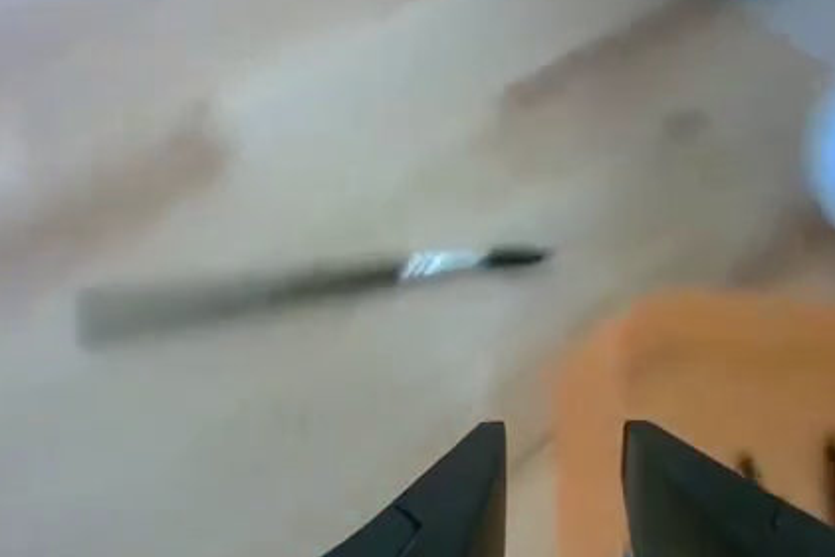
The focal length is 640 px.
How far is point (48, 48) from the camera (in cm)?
21.6
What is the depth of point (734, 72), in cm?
28.1
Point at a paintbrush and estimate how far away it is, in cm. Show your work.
Location: (121, 314)
Edge pixels: (77, 320), (456, 250)
Apparent size = sqrt((456 - 77)^2 + (320 - 250)^2) = 385 px
True size ≈ 12.9 cm
Depth = focal length * true size / apparent size = 640 * 12.9 / 385 = 21.4 cm
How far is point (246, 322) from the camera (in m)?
0.222
